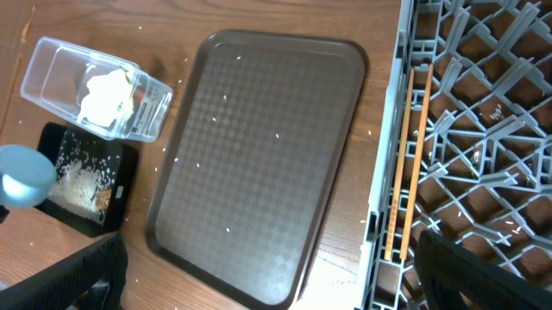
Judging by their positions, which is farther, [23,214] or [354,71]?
[23,214]

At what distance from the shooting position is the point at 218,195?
460 mm

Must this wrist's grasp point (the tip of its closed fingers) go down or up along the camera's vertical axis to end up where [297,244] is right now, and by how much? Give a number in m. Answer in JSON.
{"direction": "down", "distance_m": 0.094}

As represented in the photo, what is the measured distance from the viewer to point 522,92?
316mm

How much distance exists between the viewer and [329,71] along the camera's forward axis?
41.6cm

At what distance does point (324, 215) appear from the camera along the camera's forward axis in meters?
0.391

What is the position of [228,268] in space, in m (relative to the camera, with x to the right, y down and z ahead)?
(-0.070, 0.179, 0.435)

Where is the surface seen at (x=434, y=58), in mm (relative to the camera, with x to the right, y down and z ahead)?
(201, -119, 347)

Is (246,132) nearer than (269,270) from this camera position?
No

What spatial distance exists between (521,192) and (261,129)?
33.2cm

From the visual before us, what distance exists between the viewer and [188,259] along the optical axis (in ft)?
1.528

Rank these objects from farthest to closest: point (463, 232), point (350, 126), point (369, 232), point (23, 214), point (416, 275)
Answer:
1. point (23, 214)
2. point (350, 126)
3. point (463, 232)
4. point (369, 232)
5. point (416, 275)

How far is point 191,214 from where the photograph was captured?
0.476 meters

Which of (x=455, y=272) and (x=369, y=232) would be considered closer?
(x=455, y=272)

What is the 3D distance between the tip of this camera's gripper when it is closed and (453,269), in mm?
52

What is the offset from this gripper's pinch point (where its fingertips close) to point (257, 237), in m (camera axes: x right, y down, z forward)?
(-0.024, 0.092, 0.328)

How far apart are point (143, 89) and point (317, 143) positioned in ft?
0.986

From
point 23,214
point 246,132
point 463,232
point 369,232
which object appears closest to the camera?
point 369,232

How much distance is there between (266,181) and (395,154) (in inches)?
7.43

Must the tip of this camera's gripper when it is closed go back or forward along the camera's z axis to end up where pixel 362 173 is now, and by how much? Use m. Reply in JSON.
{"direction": "forward", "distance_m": 0.285}

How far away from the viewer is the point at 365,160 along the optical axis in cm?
38.1

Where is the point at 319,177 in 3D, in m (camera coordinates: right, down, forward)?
(0.066, 0.034, 0.399)

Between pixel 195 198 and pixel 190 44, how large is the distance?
294 mm

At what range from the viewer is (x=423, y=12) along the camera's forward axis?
36.9 centimetres

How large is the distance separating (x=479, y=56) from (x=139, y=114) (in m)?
0.499

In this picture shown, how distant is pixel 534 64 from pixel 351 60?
20.5 centimetres

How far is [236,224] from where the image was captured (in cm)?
44.0
